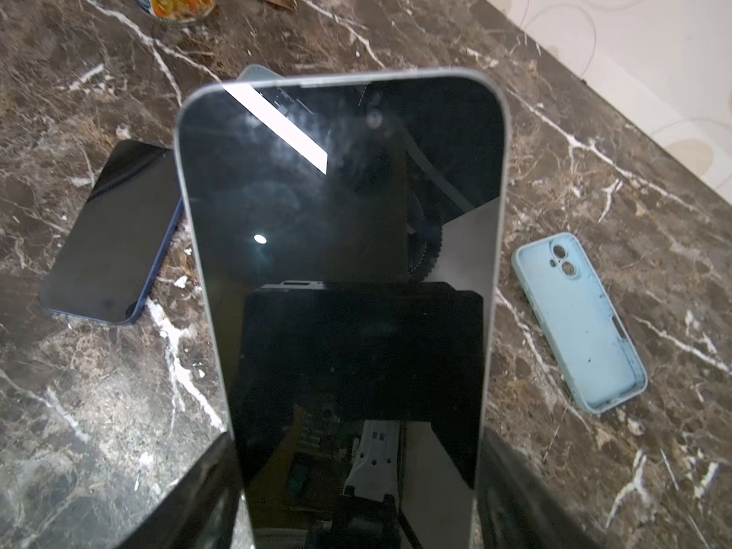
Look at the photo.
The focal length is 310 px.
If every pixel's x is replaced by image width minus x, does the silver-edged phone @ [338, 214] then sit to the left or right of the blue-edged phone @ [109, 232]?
left

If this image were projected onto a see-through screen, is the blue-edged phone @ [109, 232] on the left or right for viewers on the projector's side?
left

